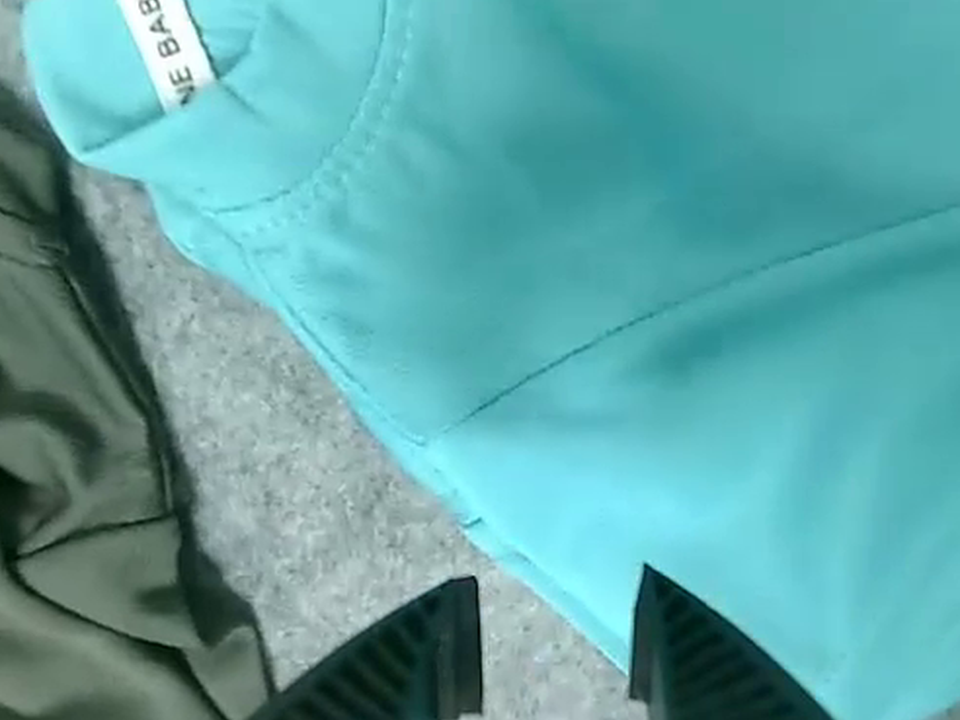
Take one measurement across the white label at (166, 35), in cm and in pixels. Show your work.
Physical size ≈ 1.2 cm
Edges: (139, 47), (194, 23)
Apparent size = sqrt((194 - 139)^2 + (47 - 23)^2) = 60 px
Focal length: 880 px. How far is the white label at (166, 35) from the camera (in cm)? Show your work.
Distance from the camera = focal length * physical size / apparent size = 880 * 1.2 / 60 = 17.6 cm
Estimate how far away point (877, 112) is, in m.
0.152
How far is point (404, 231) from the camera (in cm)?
16.8
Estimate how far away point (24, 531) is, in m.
0.174
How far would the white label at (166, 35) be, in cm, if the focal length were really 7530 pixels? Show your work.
Distance from the camera = focal length * physical size / apparent size = 7530 * 1.2 / 60 = 150.6 cm
